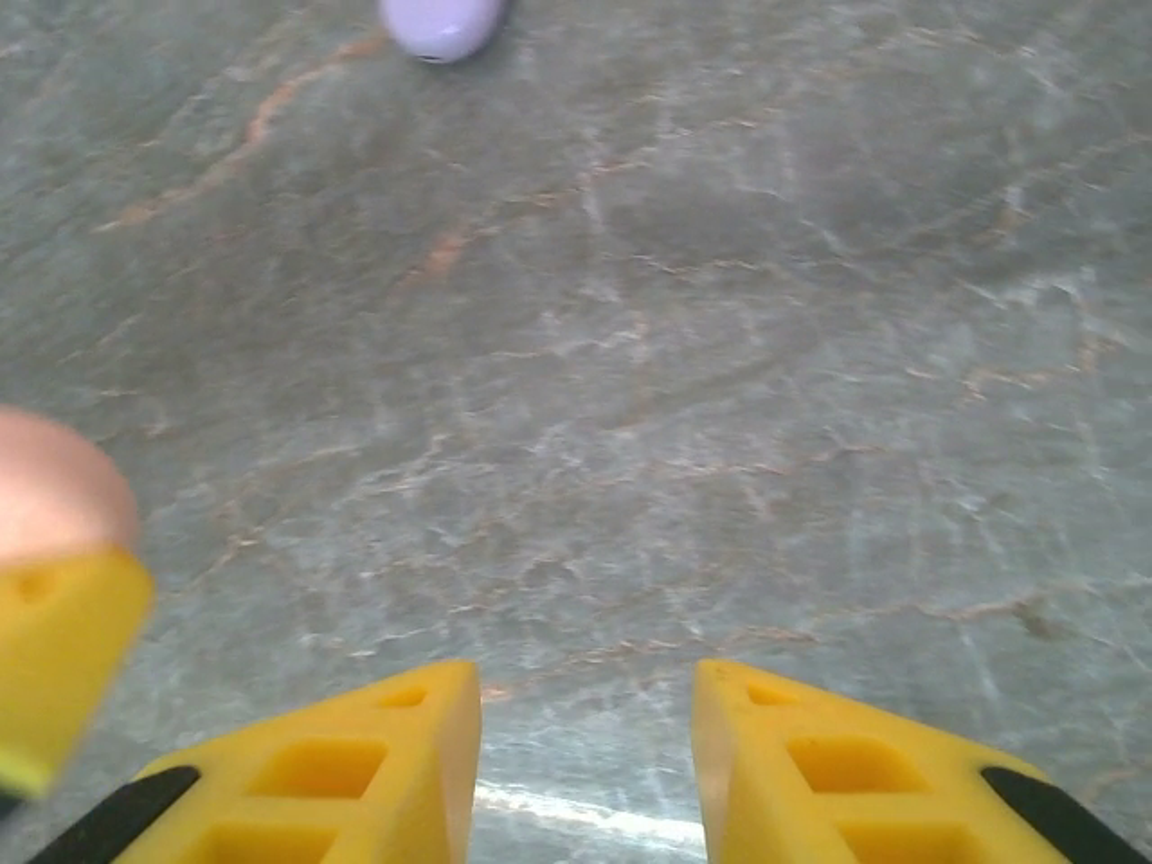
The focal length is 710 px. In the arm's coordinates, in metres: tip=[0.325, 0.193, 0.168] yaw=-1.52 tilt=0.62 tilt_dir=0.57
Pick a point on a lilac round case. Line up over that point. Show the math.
Lilac round case: at (438, 31)
Going straight down, the gripper lands at: (734, 561)
Gap right in the picture: about -0.102 m
Gap up in the picture: about 0.195 m
Picture right, in the arm's axes = (cos(yaw), sin(yaw)) = (cos(-1.52), sin(-1.52)) = (0.051, -0.999)
Picture up, in the arm's axes = (-sin(yaw), cos(yaw)) = (0.999, 0.051)
Move = gap right * picture right + gap up * picture up = -0.102 * (0.051, -0.999) + 0.195 * (0.999, 0.051) = (0.190, 0.112) m
Goal = tip + move = (0.325, 0.193) + (0.190, 0.112) = (0.515, 0.305) m
Distance to move = sqrt(0.190^2 + 0.112^2) = 0.221 m
Lined up to begin with (within 0.02 m)? 0.221 >= 0.02, so no
